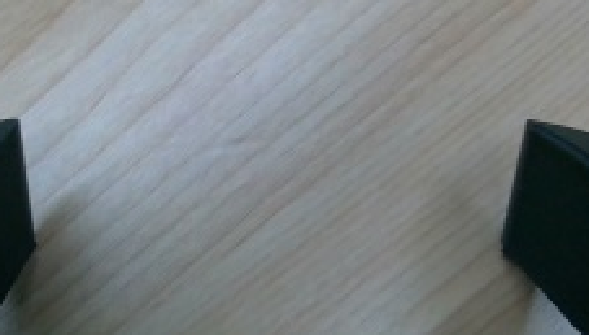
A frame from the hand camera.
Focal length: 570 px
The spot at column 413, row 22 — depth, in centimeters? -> ~12.3 centimeters.
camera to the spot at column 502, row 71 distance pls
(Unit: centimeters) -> ~12.0 centimeters.
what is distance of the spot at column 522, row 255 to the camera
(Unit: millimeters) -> ~98 millimeters.
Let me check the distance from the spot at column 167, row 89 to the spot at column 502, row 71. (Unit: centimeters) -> ~6.8 centimeters.
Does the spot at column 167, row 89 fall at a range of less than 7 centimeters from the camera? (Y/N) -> N.
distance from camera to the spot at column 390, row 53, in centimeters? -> ~11.9 centimeters.
